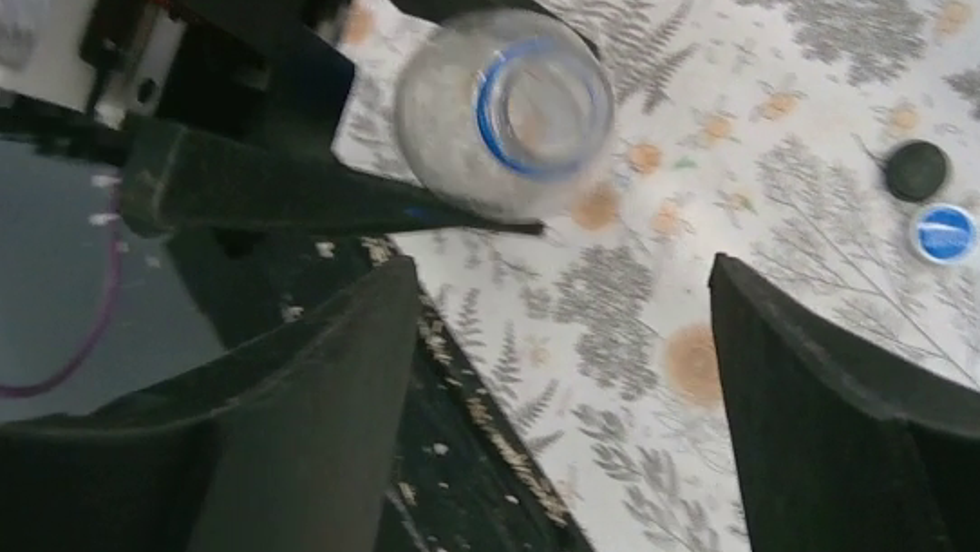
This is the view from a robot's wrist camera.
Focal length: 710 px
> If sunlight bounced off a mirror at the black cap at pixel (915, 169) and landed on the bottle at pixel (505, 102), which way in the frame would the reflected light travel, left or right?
left
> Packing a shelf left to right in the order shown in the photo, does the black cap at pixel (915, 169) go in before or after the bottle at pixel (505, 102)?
after
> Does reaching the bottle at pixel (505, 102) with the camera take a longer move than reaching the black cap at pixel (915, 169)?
no
